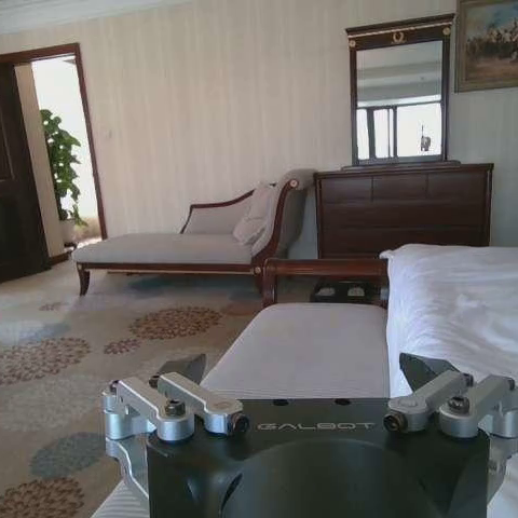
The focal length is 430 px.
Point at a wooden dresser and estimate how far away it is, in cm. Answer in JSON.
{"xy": [372, 209], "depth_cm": 298.1}
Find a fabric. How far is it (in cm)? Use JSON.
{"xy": [147, 248], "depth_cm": 321.3}
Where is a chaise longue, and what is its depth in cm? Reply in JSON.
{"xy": [205, 247], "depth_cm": 310.1}
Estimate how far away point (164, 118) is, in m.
3.700
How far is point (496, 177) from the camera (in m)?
3.176
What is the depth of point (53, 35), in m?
3.761
